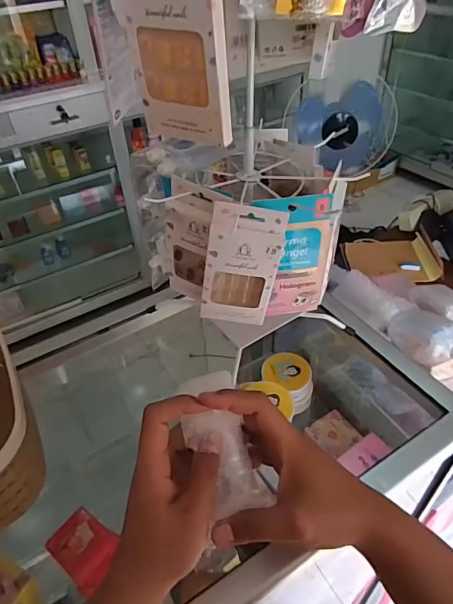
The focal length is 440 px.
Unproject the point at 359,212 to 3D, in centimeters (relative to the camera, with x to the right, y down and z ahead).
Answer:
(79.0, -53.4, 263.4)

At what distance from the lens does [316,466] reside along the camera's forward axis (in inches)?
13.37

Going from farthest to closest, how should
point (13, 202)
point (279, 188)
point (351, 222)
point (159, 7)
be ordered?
point (351, 222), point (13, 202), point (279, 188), point (159, 7)

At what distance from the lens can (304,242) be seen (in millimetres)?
440

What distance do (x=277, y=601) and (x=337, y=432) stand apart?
0.744 metres

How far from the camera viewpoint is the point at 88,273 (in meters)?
2.068

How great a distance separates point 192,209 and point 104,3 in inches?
6.80

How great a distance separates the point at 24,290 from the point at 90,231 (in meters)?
0.378

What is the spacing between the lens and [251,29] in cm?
36.0

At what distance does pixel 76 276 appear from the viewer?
6.680 feet

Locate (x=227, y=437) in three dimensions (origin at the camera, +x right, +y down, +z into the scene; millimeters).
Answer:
(1, 107, 349)

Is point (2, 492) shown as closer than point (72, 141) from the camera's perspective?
Yes

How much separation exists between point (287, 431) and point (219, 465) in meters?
0.059

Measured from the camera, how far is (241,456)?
13.86 inches

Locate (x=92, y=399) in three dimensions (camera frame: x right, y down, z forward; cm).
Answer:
(-52.3, 38.2, 173.4)

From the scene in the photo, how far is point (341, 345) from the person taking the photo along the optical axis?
726 mm

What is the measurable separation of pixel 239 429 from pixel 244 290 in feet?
0.490

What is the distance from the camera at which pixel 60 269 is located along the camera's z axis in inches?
76.97

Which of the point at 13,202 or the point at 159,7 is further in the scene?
the point at 13,202

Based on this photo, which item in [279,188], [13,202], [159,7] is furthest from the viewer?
[13,202]

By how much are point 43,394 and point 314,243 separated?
4.800 feet

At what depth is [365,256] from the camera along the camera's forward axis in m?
1.076

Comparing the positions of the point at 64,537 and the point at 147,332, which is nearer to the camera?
the point at 64,537
